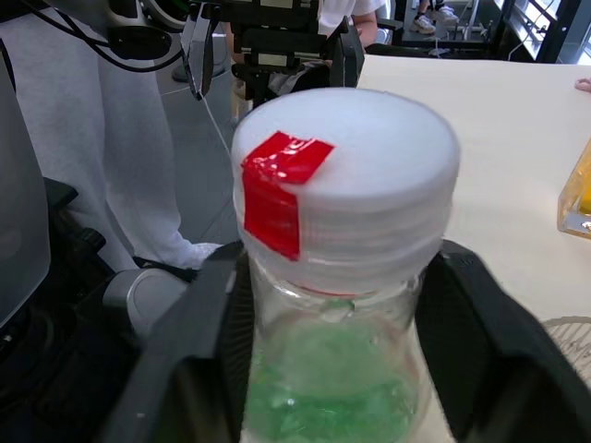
Of the two, pixel (342,58) and pixel (413,258), the one nearest the camera is pixel (413,258).
Comparing pixel (78,367) and pixel (386,228), the more distant object is pixel (78,367).
Pixel (336,66) is at a depth of 0.199 metres.
Along the camera's viewing axis, pixel (63,342) is 0.347 metres out.
From the viewpoint of this photo, pixel (235,17) is 0.216 metres away.
